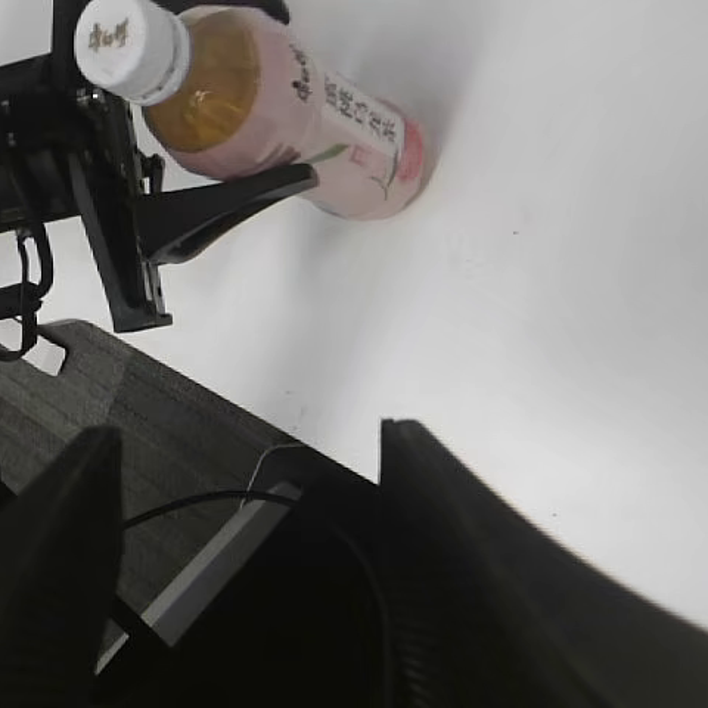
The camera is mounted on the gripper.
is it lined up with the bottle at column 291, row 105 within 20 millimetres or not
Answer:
No
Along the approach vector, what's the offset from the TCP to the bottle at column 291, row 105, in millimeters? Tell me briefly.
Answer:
196 millimetres ahead.
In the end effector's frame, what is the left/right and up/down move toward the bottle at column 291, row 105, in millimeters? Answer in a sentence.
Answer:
It's 20 millimetres right and 34 millimetres up in the gripper's frame.
